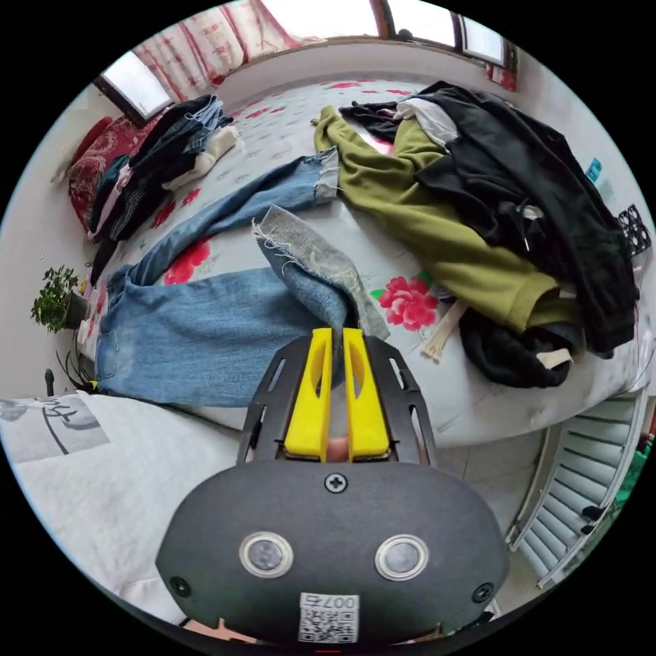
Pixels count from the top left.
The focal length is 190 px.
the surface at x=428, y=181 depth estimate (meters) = 0.188
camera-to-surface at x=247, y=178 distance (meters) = 0.336
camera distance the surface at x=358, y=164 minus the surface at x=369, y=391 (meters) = 0.154
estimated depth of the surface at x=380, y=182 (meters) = 0.225
